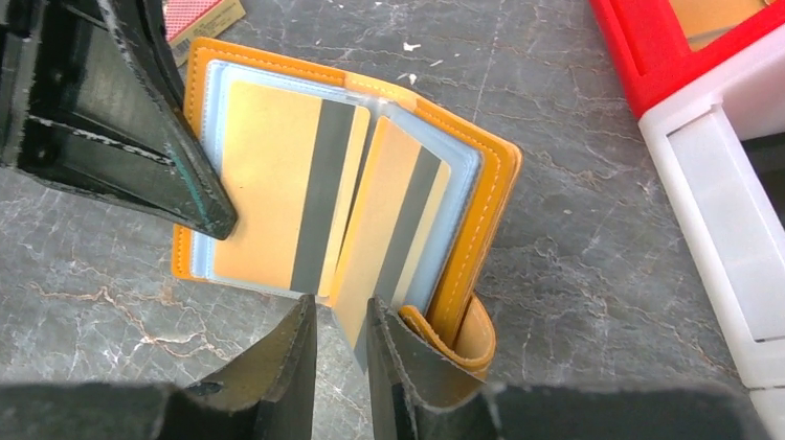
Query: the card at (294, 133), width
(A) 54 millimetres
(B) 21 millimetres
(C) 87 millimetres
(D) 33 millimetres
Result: (A) 54 millimetres
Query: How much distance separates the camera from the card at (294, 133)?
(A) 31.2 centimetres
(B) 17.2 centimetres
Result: (B) 17.2 centimetres
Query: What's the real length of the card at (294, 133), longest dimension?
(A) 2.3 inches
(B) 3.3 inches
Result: (B) 3.3 inches
